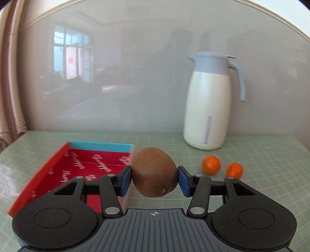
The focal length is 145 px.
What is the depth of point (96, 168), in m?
0.31
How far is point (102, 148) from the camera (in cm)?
31.3
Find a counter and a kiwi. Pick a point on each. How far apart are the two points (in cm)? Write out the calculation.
Counter: at (252, 155), depth ≈ 35.3 cm
Kiwi: at (155, 172), depth ≈ 12.1 cm
Offset across the image ≈ 28.7 cm
Depth offset = 35.3 - 12.1 = 23.2 cm
Straight-line distance = √(offset across the image² + depth offset²) = √(28.7² + 23.2²) = 36.9 cm
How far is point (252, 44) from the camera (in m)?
0.35
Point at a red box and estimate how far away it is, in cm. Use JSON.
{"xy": [58, 174], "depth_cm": 25.5}
